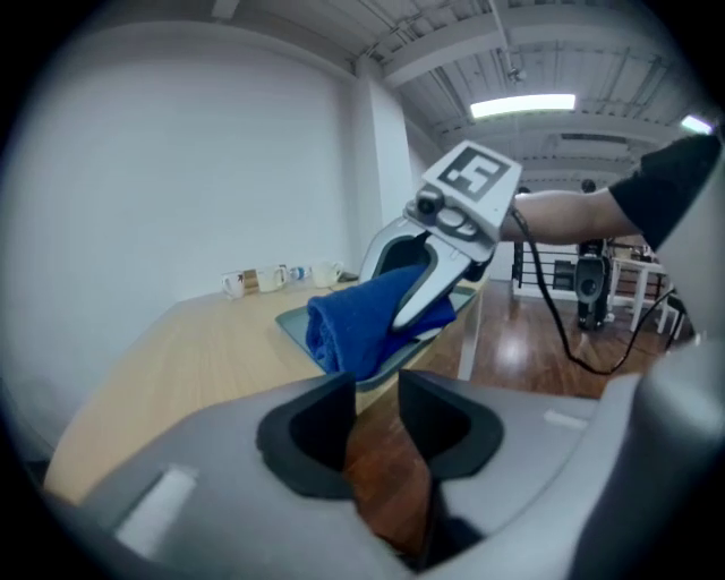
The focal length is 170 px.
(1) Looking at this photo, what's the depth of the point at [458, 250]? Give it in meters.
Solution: 0.146 meters.
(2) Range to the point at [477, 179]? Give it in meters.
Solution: 0.120 meters.
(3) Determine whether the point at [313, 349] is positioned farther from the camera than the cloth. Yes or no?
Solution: Yes.
